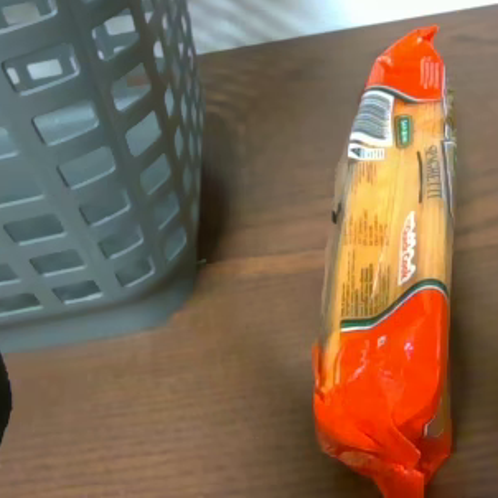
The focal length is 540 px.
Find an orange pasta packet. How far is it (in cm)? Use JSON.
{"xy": [381, 350], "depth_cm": 20.0}
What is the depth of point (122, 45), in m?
0.208
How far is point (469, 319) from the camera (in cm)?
27.4
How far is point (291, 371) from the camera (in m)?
0.267
